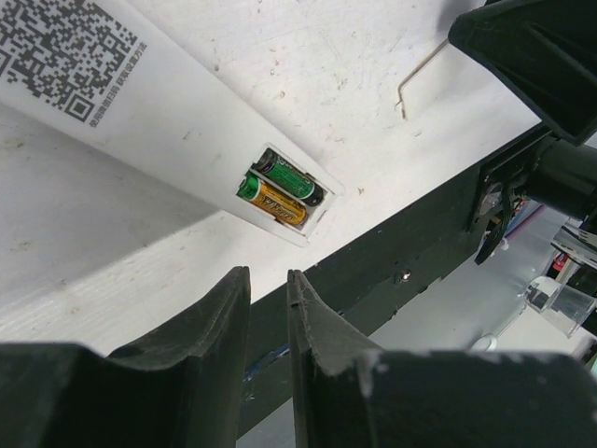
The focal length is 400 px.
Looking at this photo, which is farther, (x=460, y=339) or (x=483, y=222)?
(x=460, y=339)

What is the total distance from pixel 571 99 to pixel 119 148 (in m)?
0.18

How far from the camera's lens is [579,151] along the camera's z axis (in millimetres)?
358

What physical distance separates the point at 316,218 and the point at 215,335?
0.11 meters

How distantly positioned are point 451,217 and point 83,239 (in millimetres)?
291

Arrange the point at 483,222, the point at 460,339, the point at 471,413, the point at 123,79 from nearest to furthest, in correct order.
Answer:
the point at 471,413 < the point at 123,79 < the point at 483,222 < the point at 460,339

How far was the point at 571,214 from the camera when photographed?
1.202 feet

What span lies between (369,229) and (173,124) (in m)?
0.17

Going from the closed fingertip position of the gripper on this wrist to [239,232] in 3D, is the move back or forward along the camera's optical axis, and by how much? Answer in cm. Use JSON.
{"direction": "forward", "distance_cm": 3.9}

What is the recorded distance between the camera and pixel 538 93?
0.600 ft

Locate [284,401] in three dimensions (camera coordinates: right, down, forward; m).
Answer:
(-0.011, 0.139, 0.313)

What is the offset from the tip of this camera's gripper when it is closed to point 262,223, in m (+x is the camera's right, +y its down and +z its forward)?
(-0.004, -0.019, 0.015)

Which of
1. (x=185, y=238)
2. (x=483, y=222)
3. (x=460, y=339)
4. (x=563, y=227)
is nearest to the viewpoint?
(x=185, y=238)

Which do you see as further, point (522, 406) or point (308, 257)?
point (308, 257)

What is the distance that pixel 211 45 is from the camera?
0.439ft

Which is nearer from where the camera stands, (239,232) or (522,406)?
(522,406)

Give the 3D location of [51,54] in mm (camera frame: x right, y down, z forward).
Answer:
(-55, -38, 88)

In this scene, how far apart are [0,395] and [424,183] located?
279 millimetres

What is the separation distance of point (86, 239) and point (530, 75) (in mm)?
198

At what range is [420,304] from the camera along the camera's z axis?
0.41 metres

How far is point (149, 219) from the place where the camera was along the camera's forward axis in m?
0.15

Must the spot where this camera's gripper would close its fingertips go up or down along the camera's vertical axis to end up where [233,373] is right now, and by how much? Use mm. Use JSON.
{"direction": "down", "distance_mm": 20}

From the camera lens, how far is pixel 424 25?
200mm

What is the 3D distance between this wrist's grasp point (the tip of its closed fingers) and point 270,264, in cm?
6.7

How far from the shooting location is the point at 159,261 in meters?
0.17

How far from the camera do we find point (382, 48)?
0.617 feet

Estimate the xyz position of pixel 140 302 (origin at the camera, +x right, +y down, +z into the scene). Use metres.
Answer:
(-0.068, 0.034, 0.170)
